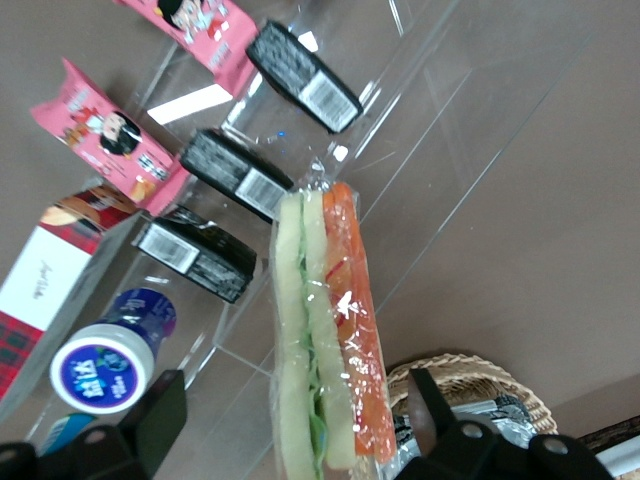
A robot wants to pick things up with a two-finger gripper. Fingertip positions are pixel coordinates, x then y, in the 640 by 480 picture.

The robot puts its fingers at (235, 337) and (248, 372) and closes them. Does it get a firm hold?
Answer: No

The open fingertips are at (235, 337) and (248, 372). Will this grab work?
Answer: No

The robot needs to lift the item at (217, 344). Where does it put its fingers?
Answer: [[229, 362], [251, 344]]

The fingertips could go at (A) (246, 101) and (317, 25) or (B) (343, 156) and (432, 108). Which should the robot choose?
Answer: A

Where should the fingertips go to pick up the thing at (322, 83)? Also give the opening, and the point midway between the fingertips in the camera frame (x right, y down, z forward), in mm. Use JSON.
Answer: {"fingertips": [[280, 119], [331, 54]], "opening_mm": 52, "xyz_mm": [-12, -100, 250]}

